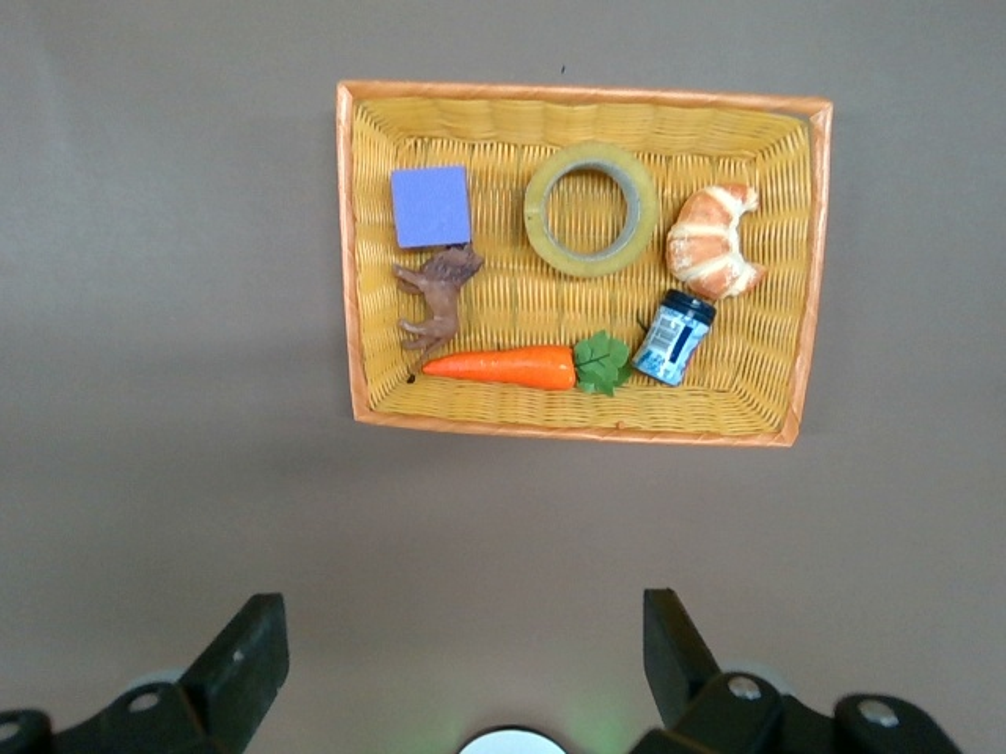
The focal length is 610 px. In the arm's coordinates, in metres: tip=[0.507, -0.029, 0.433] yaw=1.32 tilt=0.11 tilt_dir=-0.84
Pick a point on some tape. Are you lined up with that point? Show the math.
Tape: pixel (605, 157)
Going straight down, the gripper lands at: (516, 354)
Offset right in the picture ≈ 0.074 m
Offset up in the picture ≈ 0.169 m
Picture right, in the arm's axes = (cos(yaw), sin(yaw)) = (cos(1.32), sin(1.32)) = (0.248, 0.969)
Picture up, in the arm's axes = (-sin(yaw), cos(yaw)) = (-0.969, 0.248)
Move = offset right * picture right + offset up * picture up = 0.074 * (0.248, 0.969) + 0.169 * (-0.969, 0.248) = (-0.145, 0.114) m
Target = tip + move = (0.507, -0.029) + (-0.145, 0.114) = (0.362, 0.085) m
Distance to move = sqrt((-0.145)^2 + 0.114^2) = 0.184 m
Lined up (within 0.02 m)? 0.184 >= 0.02, so no
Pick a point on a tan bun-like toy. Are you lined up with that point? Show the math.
Tan bun-like toy: pixel (708, 263)
Going straight down, the gripper lands at: (516, 354)
Offset right in the picture ≈ 0.163 m
Offset up in the picture ≈ 0.083 m
Picture right, in the arm's axes = (cos(yaw), sin(yaw)) = (cos(1.32), sin(1.32)) = (0.248, 0.969)
Picture up, in the arm's axes = (-sin(yaw), cos(yaw)) = (-0.969, 0.248)
Move = offset right * picture right + offset up * picture up = 0.163 * (0.248, 0.969) + 0.083 * (-0.969, 0.248) = (-0.040, 0.179) m
Target = tip + move = (0.507, -0.029) + (-0.040, 0.179) = (0.467, 0.150) m
Distance to move = sqrt((-0.040)^2 + 0.179^2) = 0.183 m
Lined up (within 0.02 m)? 0.183 >= 0.02, so no
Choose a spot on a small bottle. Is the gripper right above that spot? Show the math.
Small bottle: pixel (682, 321)
Going straight down, the gripper lands at: (516, 354)
Offset right in the picture ≈ 0.145 m
Offset up in the picture ≈ 0.033 m
Picture right, in the arm's axes = (cos(yaw), sin(yaw)) = (cos(1.32), sin(1.32)) = (0.248, 0.969)
Picture up, in the arm's axes = (-sin(yaw), cos(yaw)) = (-0.969, 0.248)
Move = offset right * picture right + offset up * picture up = 0.145 * (0.248, 0.969) + 0.033 * (-0.969, 0.248) = (0.004, 0.149) m
Target = tip + move = (0.507, -0.029) + (0.004, 0.149) = (0.511, 0.120) m
Distance to move = sqrt(0.004^2 + 0.149^2) = 0.149 m
Lined up (within 0.02 m)? 0.149 >= 0.02, so no
